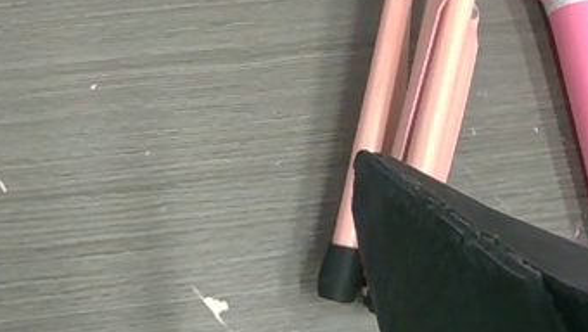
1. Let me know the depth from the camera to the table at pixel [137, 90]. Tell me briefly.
Approximately 15.2 inches.
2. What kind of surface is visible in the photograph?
It is a grey surface with a wood-grain pattern and a few small pale marks.
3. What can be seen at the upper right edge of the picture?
There is part of a bright pink, cylindrical-looking object with a white end.
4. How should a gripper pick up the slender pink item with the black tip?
Grasp it gently across its narrow width.
